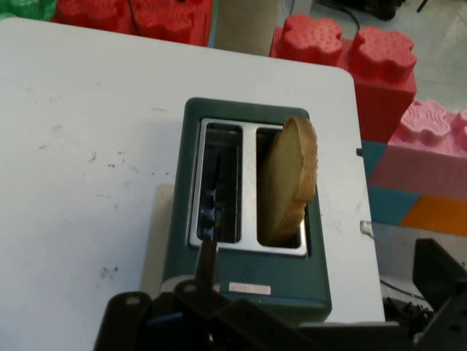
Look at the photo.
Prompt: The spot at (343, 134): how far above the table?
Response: 0.0 cm

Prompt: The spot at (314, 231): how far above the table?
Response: 15.8 cm

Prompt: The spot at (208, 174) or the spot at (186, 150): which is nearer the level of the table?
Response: the spot at (208, 174)

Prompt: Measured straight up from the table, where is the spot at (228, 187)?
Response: 7.2 cm

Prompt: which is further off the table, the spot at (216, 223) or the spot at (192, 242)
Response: the spot at (192, 242)

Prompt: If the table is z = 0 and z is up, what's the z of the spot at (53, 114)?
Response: 0.0 cm

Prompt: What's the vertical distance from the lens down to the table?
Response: 45.7 cm

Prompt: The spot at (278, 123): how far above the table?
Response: 16.0 cm

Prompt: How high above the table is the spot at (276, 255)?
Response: 16.0 cm

